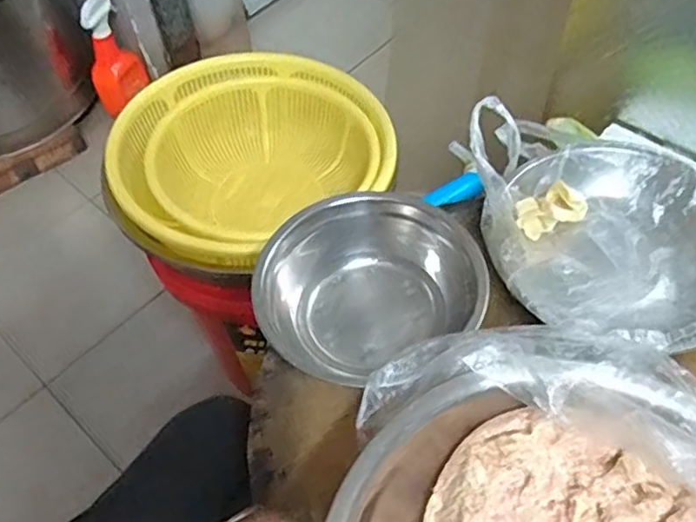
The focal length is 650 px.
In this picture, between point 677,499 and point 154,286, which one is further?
point 154,286

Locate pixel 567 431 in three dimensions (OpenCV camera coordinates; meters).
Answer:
(0.129, 0.100, 0.376)

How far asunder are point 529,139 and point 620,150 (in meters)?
0.088

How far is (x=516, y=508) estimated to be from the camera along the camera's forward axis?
358mm

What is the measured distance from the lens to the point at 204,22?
1.531m

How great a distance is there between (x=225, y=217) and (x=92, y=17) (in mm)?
753

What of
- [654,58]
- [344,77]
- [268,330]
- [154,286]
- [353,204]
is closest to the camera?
[268,330]

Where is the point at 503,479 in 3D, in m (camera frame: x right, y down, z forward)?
(0.089, 0.125, 0.365)

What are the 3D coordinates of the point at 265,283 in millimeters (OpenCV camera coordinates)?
(-61, 17, 478)

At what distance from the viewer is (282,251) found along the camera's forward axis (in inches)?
20.09

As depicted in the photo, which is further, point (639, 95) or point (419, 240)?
point (639, 95)

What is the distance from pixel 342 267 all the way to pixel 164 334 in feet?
2.555

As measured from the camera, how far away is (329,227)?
518mm

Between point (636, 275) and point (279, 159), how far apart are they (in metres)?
0.524

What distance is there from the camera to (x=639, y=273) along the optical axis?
0.522 meters

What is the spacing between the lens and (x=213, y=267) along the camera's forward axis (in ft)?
2.342

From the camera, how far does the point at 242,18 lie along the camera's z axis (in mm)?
1568

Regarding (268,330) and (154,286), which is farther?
(154,286)

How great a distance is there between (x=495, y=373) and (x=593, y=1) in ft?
1.449

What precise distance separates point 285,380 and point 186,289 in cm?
33.1

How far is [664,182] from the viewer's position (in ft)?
1.777

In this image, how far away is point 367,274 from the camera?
52.3 cm

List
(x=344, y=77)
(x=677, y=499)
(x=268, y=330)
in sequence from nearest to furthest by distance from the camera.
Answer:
(x=677, y=499), (x=268, y=330), (x=344, y=77)
